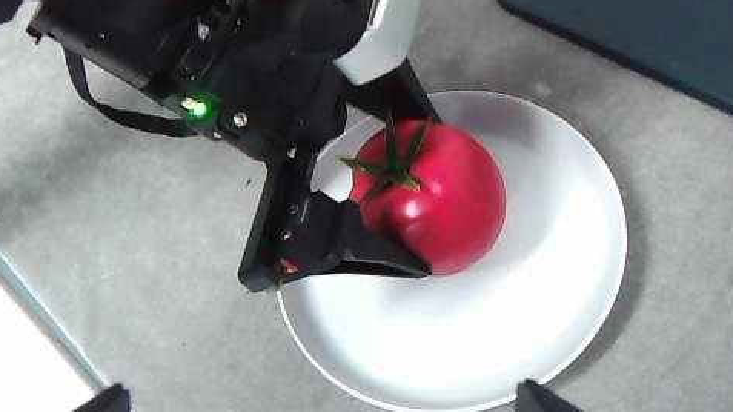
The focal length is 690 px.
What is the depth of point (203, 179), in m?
0.47
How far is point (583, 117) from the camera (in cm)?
38.6
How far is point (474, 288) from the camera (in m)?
0.36
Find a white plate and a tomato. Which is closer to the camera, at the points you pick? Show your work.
White plate: at (431, 346), depth ≈ 36.0 cm
Tomato: at (427, 189), depth ≈ 31.1 cm
Compare the depths: 31.1 < 36.0
Closer: tomato
